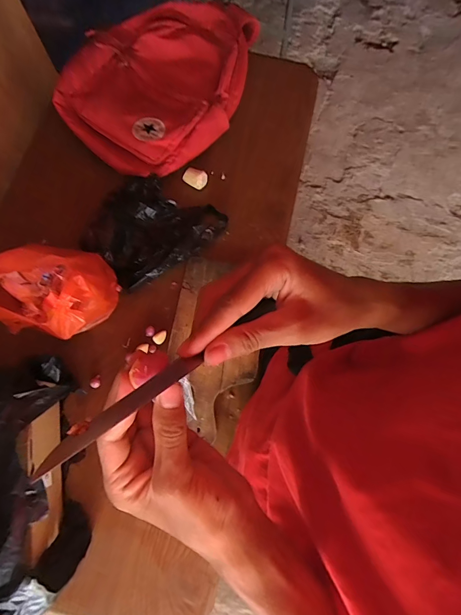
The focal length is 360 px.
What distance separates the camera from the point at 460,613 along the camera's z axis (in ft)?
0.51

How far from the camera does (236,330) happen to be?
0.742 feet

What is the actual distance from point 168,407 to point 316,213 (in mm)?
1532

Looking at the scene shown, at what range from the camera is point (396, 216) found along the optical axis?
5.307 ft

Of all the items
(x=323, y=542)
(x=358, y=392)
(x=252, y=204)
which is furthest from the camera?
(x=252, y=204)

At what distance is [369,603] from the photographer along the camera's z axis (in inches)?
8.03

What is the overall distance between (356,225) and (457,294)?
138.2cm

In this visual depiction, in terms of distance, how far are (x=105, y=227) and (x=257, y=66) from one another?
54.8 cm

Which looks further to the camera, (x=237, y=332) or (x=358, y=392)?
(x=358, y=392)

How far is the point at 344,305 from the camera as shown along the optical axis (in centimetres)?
24.0

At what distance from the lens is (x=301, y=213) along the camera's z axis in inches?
63.16

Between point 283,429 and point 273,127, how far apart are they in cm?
72.4

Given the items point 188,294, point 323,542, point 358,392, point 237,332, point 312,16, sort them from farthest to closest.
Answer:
point 312,16, point 188,294, point 358,392, point 323,542, point 237,332

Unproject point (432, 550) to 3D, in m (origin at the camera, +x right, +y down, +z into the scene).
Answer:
(0.099, 0.119, 0.176)

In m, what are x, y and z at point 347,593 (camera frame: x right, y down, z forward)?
(0.072, 0.174, 0.219)

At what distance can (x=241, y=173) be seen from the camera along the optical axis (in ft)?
2.61

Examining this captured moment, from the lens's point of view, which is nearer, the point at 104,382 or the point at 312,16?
the point at 104,382

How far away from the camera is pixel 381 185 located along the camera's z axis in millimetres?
1658

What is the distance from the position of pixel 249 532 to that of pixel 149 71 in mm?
935

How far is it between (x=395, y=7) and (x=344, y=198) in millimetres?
1364

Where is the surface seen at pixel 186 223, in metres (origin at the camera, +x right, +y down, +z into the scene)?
(-0.091, -0.174, 0.741)

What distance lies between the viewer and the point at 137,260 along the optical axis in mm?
709

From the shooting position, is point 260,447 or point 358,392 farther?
point 260,447
